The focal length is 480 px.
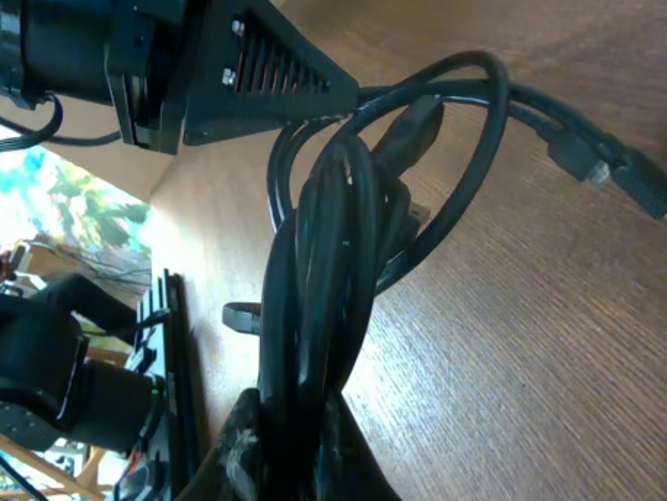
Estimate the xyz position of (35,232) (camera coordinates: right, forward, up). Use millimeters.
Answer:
(-1691, 2542, 100)

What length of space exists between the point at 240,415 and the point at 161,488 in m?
0.300

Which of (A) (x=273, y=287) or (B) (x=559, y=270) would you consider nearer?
(A) (x=273, y=287)

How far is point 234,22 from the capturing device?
0.189 meters

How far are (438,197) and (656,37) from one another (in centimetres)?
12.8

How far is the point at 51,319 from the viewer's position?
1.030 ft

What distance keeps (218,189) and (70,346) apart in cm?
31.8

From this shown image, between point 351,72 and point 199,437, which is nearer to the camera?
point 199,437

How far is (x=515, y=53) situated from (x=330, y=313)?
278 millimetres

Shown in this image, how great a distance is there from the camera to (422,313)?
0.868ft

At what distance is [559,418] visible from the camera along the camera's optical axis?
19.0 cm

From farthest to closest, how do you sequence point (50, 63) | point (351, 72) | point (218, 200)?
1. point (218, 200)
2. point (351, 72)
3. point (50, 63)

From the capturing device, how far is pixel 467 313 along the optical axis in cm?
24.4

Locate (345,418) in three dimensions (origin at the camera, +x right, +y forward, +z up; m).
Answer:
(0.002, 0.080, -0.028)

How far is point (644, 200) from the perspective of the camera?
0.181 metres

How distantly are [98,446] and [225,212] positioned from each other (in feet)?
0.939

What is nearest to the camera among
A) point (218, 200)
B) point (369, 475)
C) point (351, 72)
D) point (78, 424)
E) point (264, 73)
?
point (369, 475)

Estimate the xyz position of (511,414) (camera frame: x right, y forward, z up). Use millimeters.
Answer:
(74, 204, -68)

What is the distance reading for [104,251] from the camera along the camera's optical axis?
9.103 feet

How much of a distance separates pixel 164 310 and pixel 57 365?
0.574 feet

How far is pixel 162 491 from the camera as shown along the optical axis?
320 mm

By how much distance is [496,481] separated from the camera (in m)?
0.196

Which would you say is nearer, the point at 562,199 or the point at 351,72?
the point at 562,199
